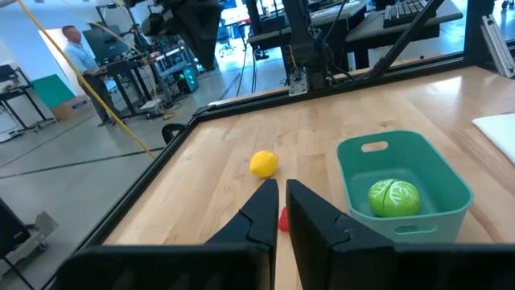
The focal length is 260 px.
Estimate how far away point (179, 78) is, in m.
4.51
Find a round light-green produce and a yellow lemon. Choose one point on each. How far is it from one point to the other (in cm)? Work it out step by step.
Round light-green produce: at (394, 196), depth: about 26.3 cm
Yellow lemon: at (265, 159), depth: about 41.2 cm
Difference in the image plane: about 13.1 cm
Depth difference = 41.2 - 26.3 = 14.9 cm
Straight-line distance = sqrt(difference in the image plane^2 + depth difference^2) = sqrt(13.1^2 + 14.9^2) = 19.8 cm
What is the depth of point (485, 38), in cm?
55.4
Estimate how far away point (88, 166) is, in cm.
289.3
